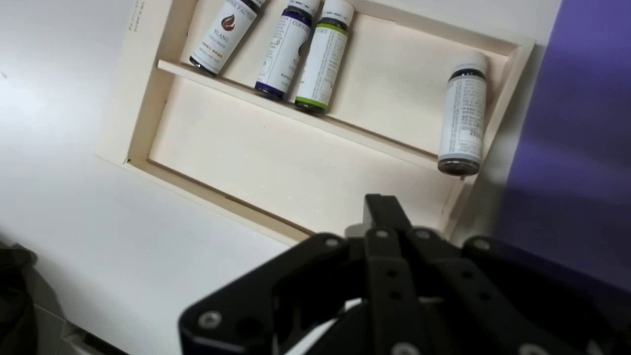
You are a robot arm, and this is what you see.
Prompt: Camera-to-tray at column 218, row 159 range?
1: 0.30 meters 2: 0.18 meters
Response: 1

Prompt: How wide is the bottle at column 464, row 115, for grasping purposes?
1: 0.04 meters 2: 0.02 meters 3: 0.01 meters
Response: 2

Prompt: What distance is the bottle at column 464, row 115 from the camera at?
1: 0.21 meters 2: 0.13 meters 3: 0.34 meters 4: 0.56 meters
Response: 1

